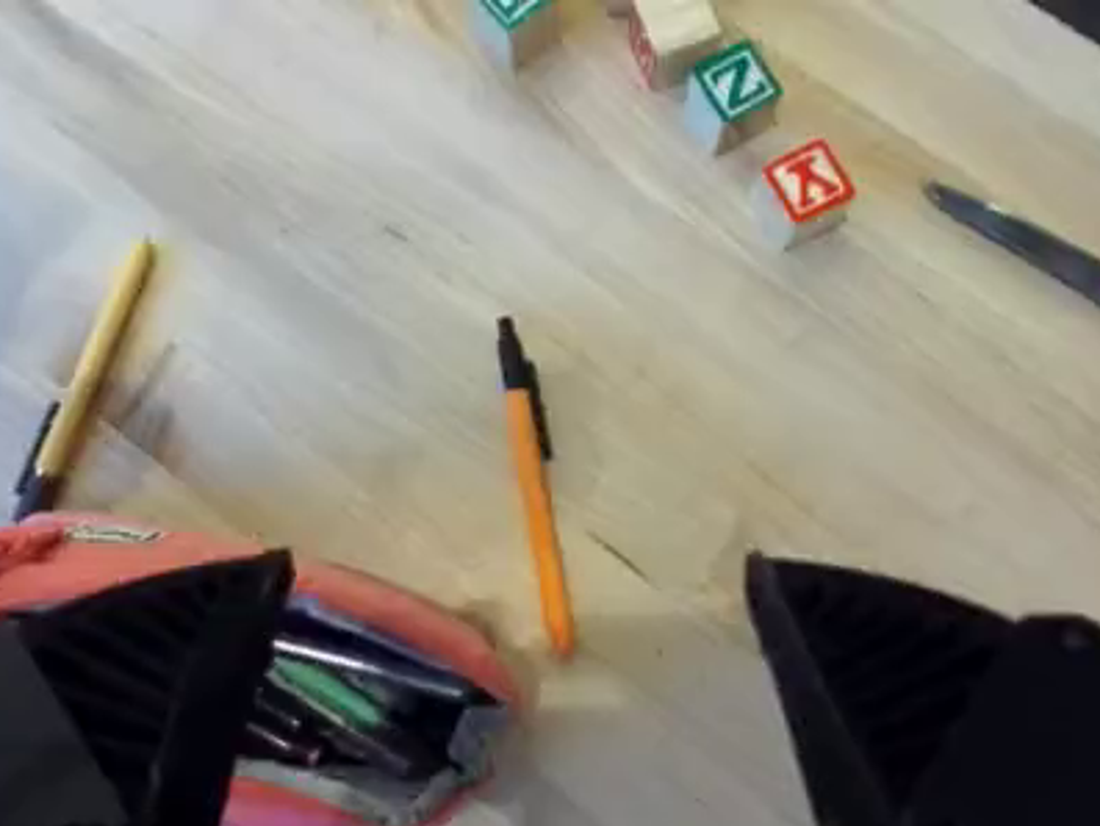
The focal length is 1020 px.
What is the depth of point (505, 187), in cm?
45.9
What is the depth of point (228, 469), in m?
0.445
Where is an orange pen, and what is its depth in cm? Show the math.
Position in the image: (530, 439)
Endpoints: (513, 324), (561, 656)
Size in the image = √((561 − 513)² + (656 − 324)²) = 335 px
Physical size ≈ 14.4 cm
Depth = focal length × physical size ÷ size in the image = 1020 × 14.4 ÷ 335 = 43.8 cm
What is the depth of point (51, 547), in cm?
37.4
